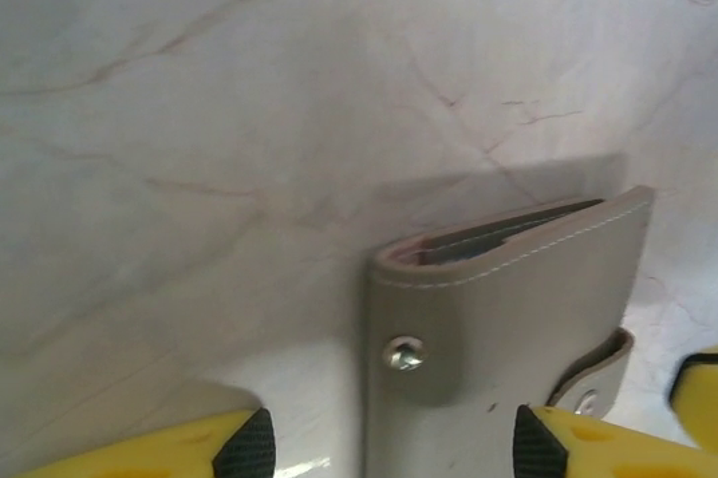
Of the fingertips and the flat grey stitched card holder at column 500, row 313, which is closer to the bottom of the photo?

the fingertips

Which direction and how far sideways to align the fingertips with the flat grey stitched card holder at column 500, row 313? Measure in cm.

right by 2.0

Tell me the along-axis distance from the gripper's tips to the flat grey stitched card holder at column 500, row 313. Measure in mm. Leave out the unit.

13

